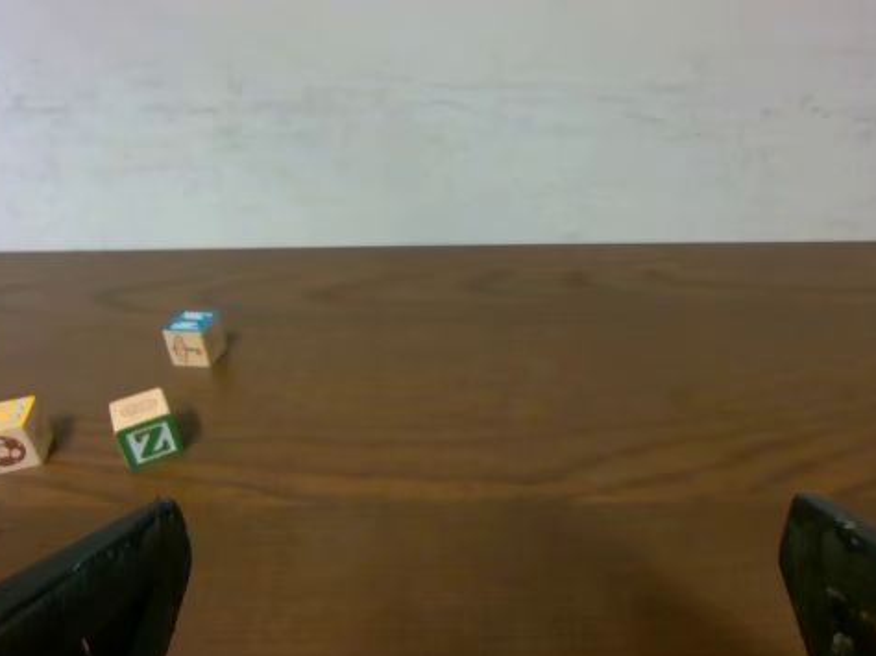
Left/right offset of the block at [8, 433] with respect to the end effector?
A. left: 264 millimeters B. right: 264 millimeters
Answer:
A.
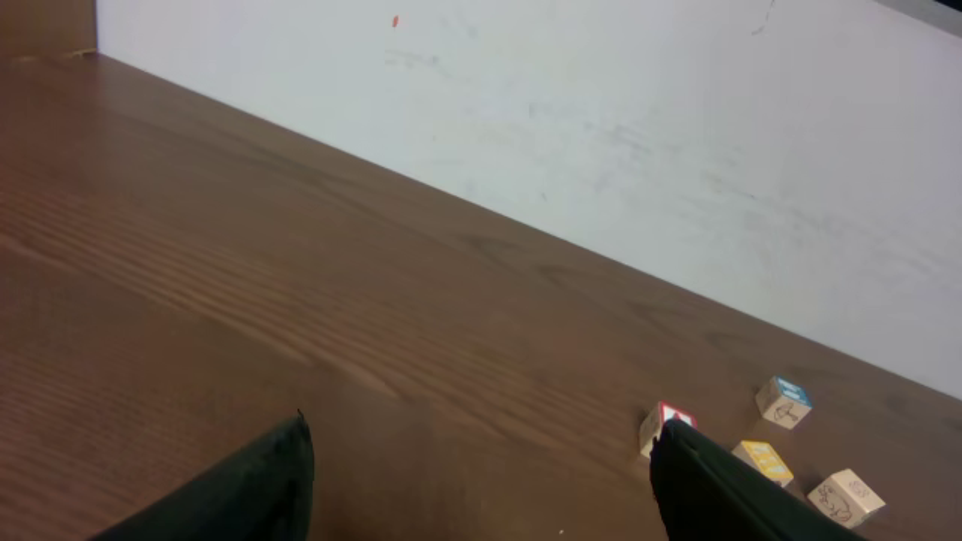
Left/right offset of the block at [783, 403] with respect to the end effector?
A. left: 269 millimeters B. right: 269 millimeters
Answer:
B.
